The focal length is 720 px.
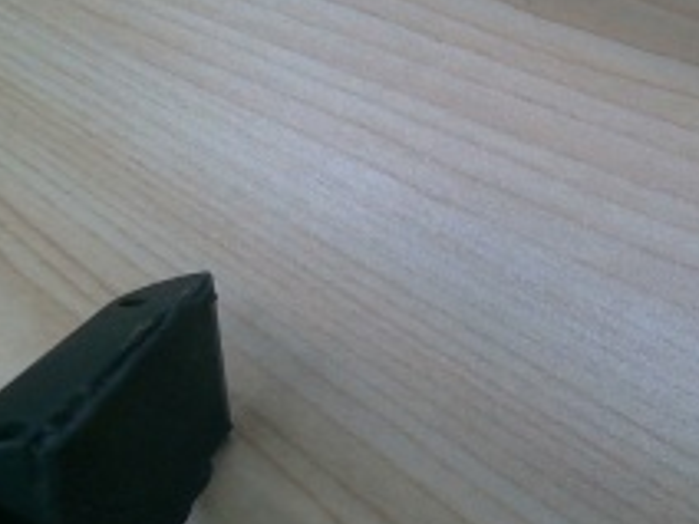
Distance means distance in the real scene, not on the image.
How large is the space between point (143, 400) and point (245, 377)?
38 millimetres

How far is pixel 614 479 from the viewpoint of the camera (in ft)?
0.305

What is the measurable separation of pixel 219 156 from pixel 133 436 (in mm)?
67

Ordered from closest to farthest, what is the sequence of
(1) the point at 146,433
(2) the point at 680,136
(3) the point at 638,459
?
(1) the point at 146,433
(3) the point at 638,459
(2) the point at 680,136

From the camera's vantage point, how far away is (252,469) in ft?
0.335

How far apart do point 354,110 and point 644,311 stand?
6.0 cm

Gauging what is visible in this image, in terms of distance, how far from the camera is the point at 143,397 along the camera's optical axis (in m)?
0.071

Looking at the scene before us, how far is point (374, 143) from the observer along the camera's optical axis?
124 millimetres

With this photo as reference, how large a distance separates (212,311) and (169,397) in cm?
1.3

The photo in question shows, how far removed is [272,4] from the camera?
14.2 cm

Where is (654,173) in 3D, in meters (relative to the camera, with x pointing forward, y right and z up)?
(0.113, 0.051, 0.015)

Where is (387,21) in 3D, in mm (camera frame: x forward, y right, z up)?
(136, 8, 46)

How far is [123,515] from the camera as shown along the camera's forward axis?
0.222 ft

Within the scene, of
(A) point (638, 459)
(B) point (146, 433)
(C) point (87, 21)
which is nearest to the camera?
(B) point (146, 433)

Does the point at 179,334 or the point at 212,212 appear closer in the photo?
the point at 179,334

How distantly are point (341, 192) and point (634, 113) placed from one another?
5.3 centimetres

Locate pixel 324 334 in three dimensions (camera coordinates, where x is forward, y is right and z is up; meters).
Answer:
(0.109, -0.003, -0.011)

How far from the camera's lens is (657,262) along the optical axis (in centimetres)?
10.6

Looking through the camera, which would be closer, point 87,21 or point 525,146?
point 525,146

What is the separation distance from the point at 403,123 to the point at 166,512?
7.4cm

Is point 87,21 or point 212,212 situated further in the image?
point 87,21

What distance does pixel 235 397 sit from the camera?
10.7 centimetres

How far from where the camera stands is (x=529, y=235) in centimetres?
11.1
